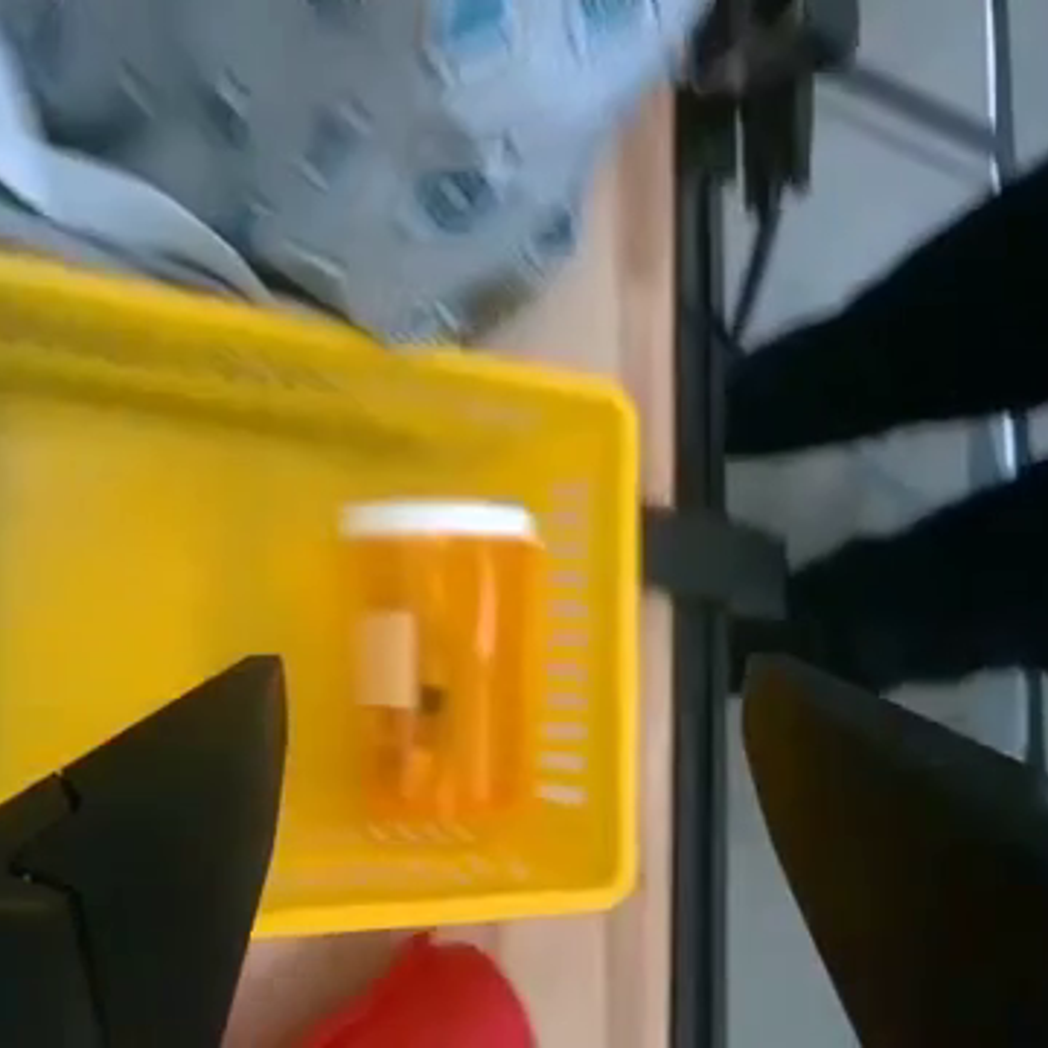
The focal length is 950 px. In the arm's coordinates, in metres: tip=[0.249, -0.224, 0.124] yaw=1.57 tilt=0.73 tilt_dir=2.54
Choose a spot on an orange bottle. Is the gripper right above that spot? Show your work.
Orange bottle: at (432, 668)
Where the gripper would land: (247, 727)
Offset right in the image ≈ 0.034 m
Offset up in the image ≈ 0.013 m
Image right, in the arm's axes = (cos(yaw), sin(yaw)) = (cos(1.57), sin(1.57)) = (0.001, 1.000)
Image up, in the arm's axes = (-sin(yaw), cos(yaw)) = (-1.000, 0.001)
Move = offset right × image right + offset up × image up = 0.034 × (0.001, 1.000) + 0.013 × (-1.000, 0.001) = (-0.013, 0.034) m
New position = tip + move = (0.249, -0.224) + (-0.013, 0.034) = (0.236, -0.190) m
Length of the move = √((-0.013)² + 0.034²) = 0.036 m
Lined up (within 0.02 m)? 0.036 ≥ 0.02, so no
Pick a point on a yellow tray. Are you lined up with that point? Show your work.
Yellow tray: at (4, 470)
Where the gripper would land: (247, 727)
Offset right in the image ≈ -0.057 m
Offset up in the image ≈ 0.055 m
Image right, in the arm's axes = (cos(yaw), sin(yaw)) = (cos(1.57), sin(1.57)) = (0.001, 1.000)
Image up, in the arm's axes = (-sin(yaw), cos(yaw)) = (-1.000, 0.001)
Move = offset right × image right + offset up × image up = -0.057 × (0.001, 1.000) + 0.055 × (-1.000, 0.001) = (-0.055, -0.057) m
New position = tip + move = (0.249, -0.224) + (-0.055, -0.057) = (0.194, -0.281) m
Length of the move = √((-0.055)² + (-0.057)²) = 0.079 m
Lined up (within 0.02 m)? 0.079 ≥ 0.02, so no
